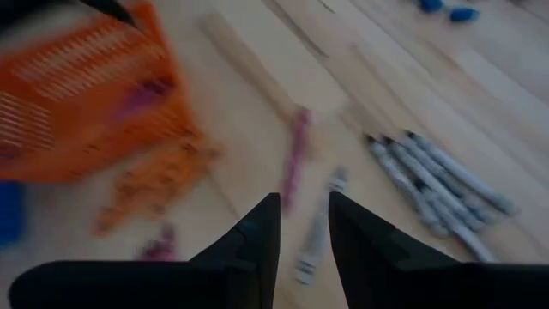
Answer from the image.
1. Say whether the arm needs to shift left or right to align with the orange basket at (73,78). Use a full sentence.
Aligning the TCP with the orange basket at (73,78) requires a shift to the left.
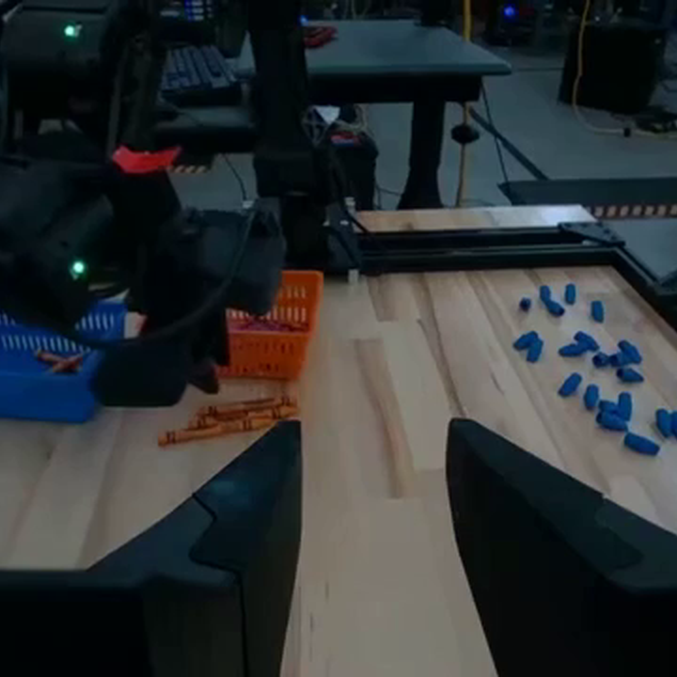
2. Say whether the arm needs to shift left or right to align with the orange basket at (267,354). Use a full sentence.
Aligning the TCP with the orange basket at (267,354) requires a shift to the left.
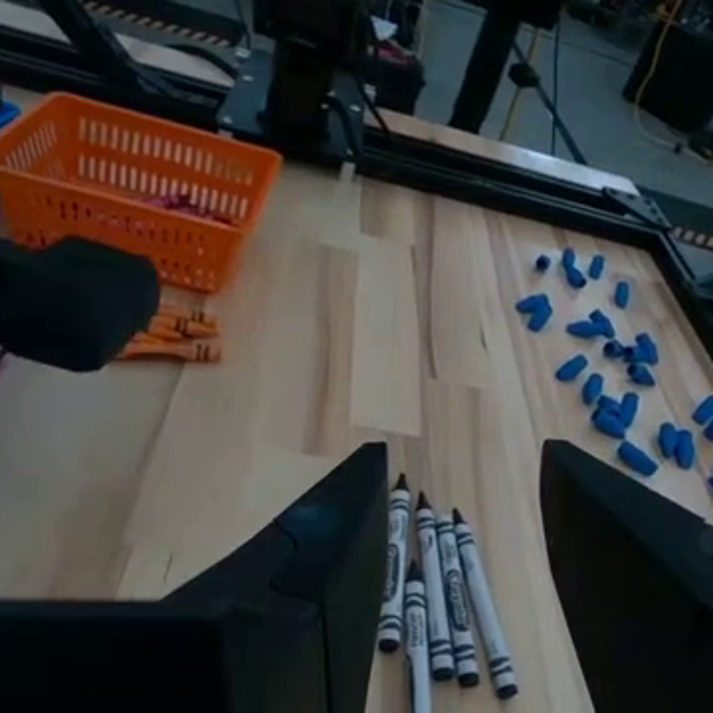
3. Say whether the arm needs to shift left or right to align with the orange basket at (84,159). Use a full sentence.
Aligning the TCP with the orange basket at (84,159) requires a shift to the left.
